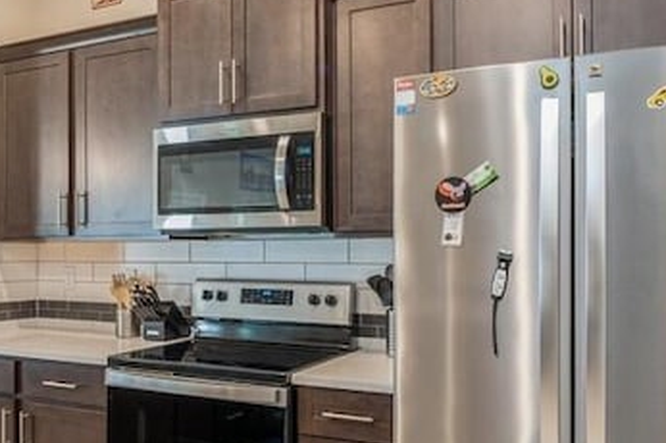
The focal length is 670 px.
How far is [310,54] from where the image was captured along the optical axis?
2532 millimetres

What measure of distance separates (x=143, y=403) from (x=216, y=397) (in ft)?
1.11

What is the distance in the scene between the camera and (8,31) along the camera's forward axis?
140 inches

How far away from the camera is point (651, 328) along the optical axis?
5.13 feet

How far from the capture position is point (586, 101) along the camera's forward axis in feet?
5.45

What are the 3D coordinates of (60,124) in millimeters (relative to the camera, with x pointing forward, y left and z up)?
(3201, 1319, 467)

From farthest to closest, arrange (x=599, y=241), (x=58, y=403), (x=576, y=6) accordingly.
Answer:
(x=58, y=403) → (x=576, y=6) → (x=599, y=241)

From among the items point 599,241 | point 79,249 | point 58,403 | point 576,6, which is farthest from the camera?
point 79,249

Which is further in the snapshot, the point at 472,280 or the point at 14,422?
the point at 14,422

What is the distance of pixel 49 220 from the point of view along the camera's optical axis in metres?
3.23

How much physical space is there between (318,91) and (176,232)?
840mm

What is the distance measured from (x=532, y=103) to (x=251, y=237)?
153cm

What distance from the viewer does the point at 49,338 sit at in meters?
3.14

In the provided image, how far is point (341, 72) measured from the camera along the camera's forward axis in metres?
2.55

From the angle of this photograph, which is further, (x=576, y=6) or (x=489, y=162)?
(x=576, y=6)

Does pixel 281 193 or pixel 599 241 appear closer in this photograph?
pixel 599 241

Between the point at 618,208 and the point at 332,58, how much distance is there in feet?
4.30

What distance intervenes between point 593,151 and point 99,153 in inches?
89.5

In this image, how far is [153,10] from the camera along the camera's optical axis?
3.42 meters

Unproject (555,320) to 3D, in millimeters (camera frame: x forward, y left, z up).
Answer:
(1639, -535, -242)

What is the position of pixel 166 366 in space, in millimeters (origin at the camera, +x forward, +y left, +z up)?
(2354, 600, -524)

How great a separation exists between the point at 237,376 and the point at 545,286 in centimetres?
109

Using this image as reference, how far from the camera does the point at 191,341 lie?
114 inches
